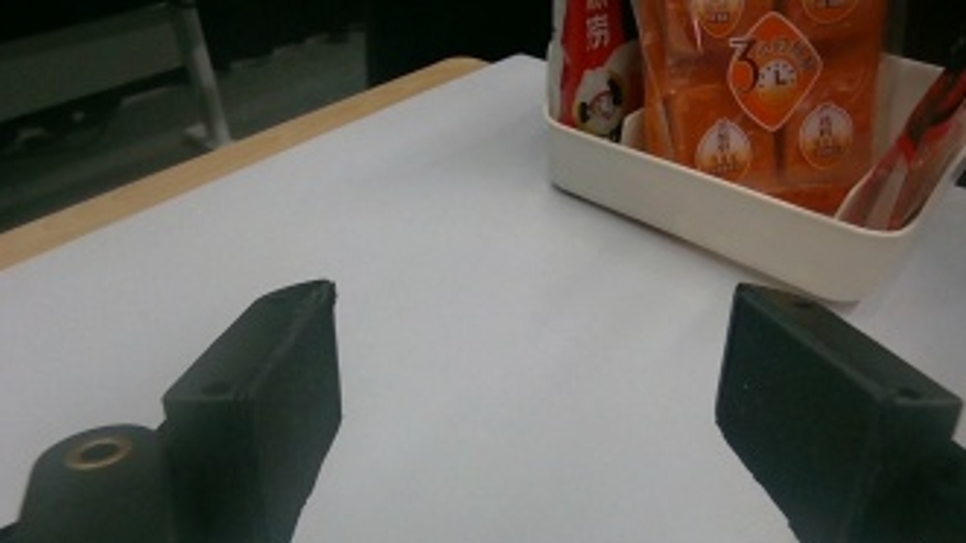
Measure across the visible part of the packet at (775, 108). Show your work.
Physical size: about 13.6 cm
Edge pixels: (646, 108), (874, 108)
Apparent size = 874 - 646 = 228 px
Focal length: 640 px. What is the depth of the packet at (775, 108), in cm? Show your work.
Distance = focal length * physical size / apparent size = 640 * 13.6 / 228 = 38.2 cm
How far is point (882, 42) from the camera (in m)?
0.360
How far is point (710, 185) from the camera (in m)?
0.344
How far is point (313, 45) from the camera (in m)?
2.478
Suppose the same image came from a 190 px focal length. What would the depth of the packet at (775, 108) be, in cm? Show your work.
Distance = focal length * physical size / apparent size = 190 * 13.6 / 228 = 11.3 cm
